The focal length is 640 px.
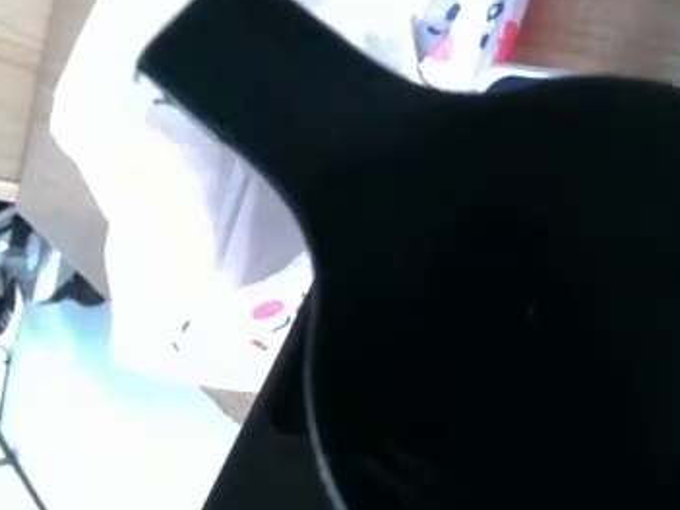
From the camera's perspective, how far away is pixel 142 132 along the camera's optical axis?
38.9 cm

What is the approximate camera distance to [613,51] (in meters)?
0.23

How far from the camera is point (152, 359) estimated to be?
30.9 cm

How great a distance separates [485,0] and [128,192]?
0.24 meters

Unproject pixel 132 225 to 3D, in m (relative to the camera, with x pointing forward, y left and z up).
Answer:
(0.366, 0.112, 0.016)

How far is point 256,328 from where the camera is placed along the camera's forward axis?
0.909 feet

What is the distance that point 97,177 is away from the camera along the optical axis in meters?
0.37

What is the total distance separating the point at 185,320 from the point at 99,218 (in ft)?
0.93

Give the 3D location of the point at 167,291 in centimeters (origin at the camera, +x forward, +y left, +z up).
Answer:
(33.8, 8.7, -1.9)

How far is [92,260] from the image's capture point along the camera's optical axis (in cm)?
56.2

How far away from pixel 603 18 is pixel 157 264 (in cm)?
25.0

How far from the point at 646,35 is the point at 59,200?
21.73 inches

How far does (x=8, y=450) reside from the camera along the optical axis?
108.03 inches

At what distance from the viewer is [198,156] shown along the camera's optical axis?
15.56 inches

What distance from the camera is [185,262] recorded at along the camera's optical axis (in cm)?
35.8

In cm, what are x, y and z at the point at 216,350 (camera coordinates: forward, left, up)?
(29.4, 5.5, -4.3)
